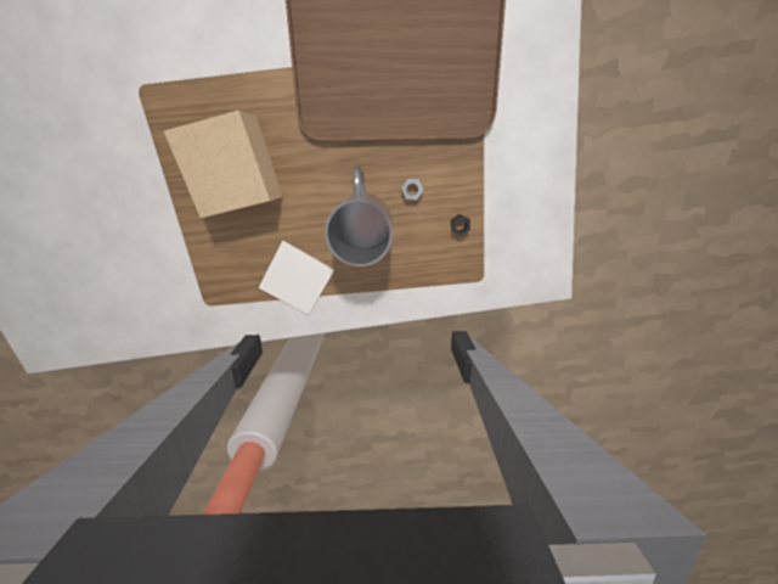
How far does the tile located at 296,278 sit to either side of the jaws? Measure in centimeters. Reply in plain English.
With respect to the gripper tips, the lateral displacement of the tile located at 296,278 is 11.6cm to the left.

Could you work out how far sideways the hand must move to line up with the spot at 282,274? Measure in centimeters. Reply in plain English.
The left/right gap between the gripper fingers and the spot at 282,274 measures 13.6cm to the left.

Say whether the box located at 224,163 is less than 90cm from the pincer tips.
yes

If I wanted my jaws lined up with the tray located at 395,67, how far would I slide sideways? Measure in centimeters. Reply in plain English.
The horizontal offset in the image from the tool tip to the tray is 3.3cm to the right.

